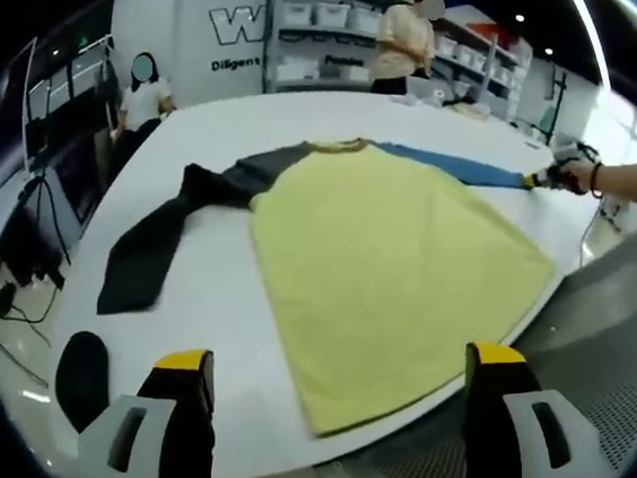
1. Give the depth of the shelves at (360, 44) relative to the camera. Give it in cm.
220.8 centimetres.
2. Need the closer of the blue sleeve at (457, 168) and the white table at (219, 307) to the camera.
The white table.
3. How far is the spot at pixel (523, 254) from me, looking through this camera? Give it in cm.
24.0 centimetres.
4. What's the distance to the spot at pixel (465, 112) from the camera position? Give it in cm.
104.9 centimetres.
